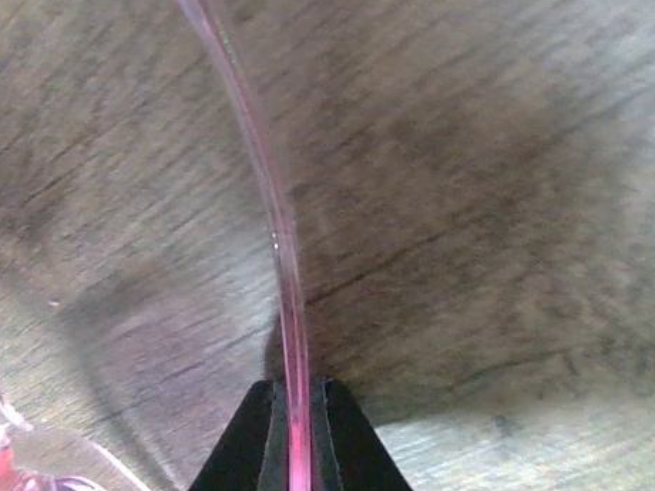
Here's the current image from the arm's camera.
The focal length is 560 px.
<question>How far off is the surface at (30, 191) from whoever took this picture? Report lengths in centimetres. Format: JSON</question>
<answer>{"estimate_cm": 8.9}</answer>
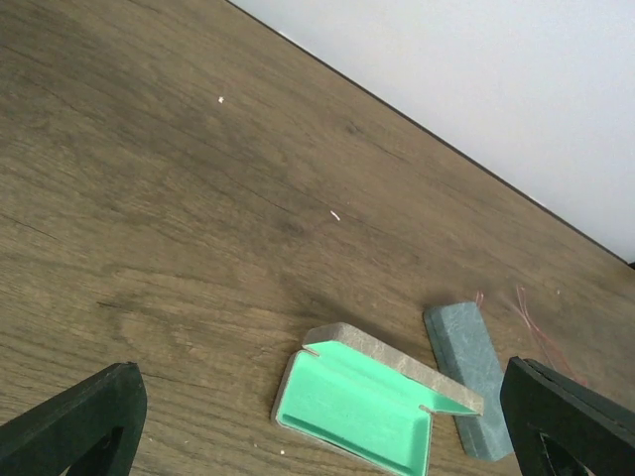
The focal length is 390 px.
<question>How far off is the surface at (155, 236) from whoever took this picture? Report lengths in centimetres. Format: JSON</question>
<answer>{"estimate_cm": 33.6}</answer>
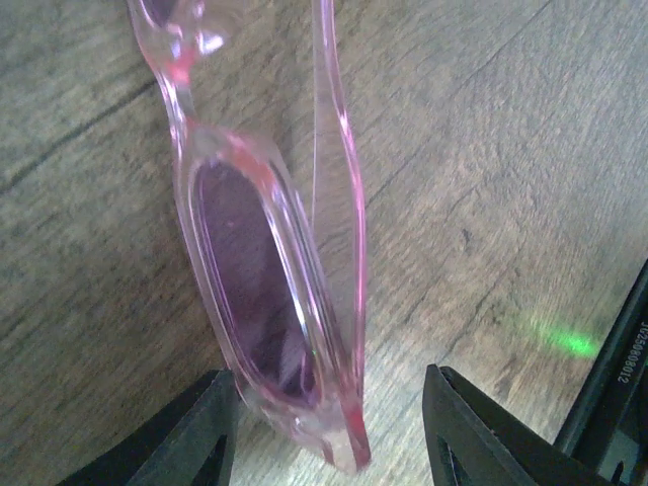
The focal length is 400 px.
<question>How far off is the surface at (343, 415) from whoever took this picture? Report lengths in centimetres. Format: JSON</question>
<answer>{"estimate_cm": 11.1}</answer>
